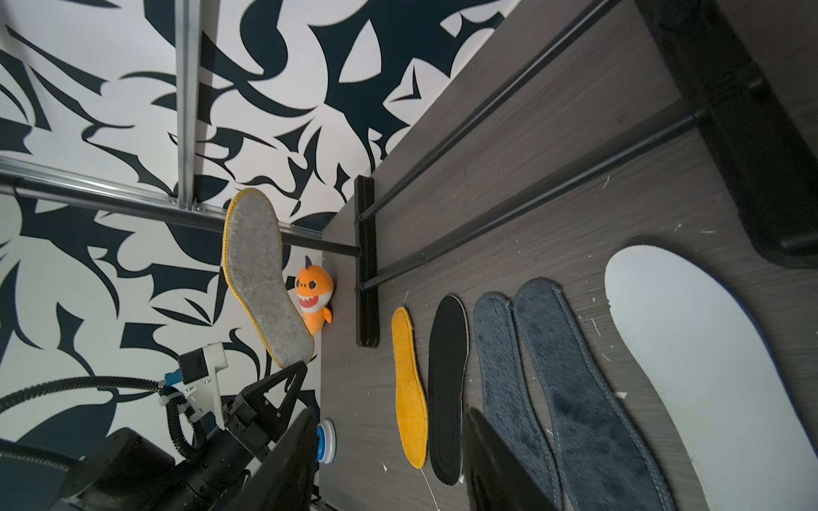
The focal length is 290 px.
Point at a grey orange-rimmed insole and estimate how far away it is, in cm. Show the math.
Location: (261, 278)
Endpoints: (235, 196), (287, 366)
Size in pixels = sqrt((287 - 235)^2 + (366 - 196)^2) = 178 px
Real size ≈ 22.6 cm
Depth = focal length * real size / size in pixels = 290 * 22.6 / 178 = 36.8 cm
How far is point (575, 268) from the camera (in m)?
0.300
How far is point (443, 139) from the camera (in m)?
0.516
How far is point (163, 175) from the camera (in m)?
0.709
